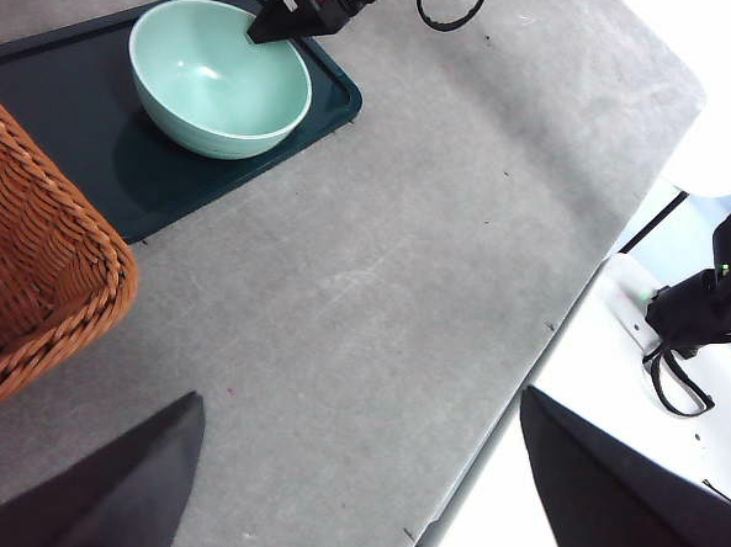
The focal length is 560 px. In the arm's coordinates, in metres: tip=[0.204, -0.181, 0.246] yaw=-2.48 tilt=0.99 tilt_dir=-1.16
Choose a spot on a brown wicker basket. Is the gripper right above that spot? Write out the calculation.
Brown wicker basket: pixel (47, 269)
Where the gripper would land: (215, 545)
Offset right in the picture ≈ -0.114 m
Offset up in the picture ≈ 0.127 m
Picture right, in the arm's axes = (cos(yaw), sin(yaw)) = (cos(-2.48), sin(-2.48)) = (-0.789, -0.614)
Picture up, in the arm's axes = (-sin(yaw), cos(yaw)) = (0.614, -0.789)
Move = offset right * picture right + offset up * picture up = -0.114 * (-0.789, -0.614) + 0.127 * (0.614, -0.789) = (0.168, -0.030) m
Target = tip + move = (0.204, -0.181) + (0.168, -0.030) = (0.372, -0.211) m
Distance to move = sqrt(0.168^2 + (-0.030)^2) = 0.171 m
Lined up (within 0.02 m)? 0.171 >= 0.02, so no
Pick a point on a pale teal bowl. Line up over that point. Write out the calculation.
Pale teal bowl: pixel (224, 94)
Where the gripper would land: (215, 545)
Offset right in the picture ≈ -0.042 m
Offset up in the picture ≈ 0.313 m
Picture right, in the arm's axes = (cos(yaw), sin(yaw)) = (cos(-2.48), sin(-2.48)) = (-0.789, -0.614)
Picture up, in the arm's axes = (-sin(yaw), cos(yaw)) = (0.614, -0.789)
Move = offset right * picture right + offset up * picture up = -0.042 * (-0.789, -0.614) + 0.313 * (0.614, -0.789) = (0.225, -0.221) m
Target = tip + move = (0.204, -0.181) + (0.225, -0.221) = (0.429, -0.402) m
Distance to move = sqrt(0.225^2 + (-0.221)^2) = 0.315 m
Already lined up (within 0.02 m)? 0.315 >= 0.02, so no
